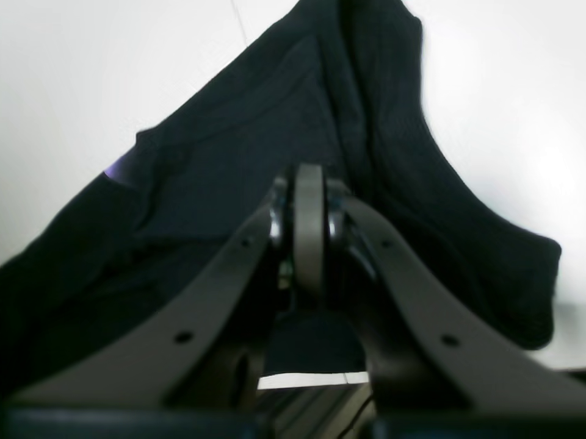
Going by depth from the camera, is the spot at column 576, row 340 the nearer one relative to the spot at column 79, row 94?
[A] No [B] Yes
B
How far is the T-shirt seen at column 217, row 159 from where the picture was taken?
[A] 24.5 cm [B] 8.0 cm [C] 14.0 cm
A
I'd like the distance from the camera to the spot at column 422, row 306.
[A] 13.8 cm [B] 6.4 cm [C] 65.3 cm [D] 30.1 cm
B
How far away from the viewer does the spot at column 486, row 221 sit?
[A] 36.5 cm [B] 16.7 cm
B
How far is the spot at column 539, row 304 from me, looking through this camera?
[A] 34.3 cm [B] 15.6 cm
B
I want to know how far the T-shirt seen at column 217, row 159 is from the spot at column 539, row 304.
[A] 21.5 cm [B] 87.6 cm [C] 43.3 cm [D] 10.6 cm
A
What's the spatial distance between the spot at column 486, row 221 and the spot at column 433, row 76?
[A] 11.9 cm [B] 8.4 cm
B
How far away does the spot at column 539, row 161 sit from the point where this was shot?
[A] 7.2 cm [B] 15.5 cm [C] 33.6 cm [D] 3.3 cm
B
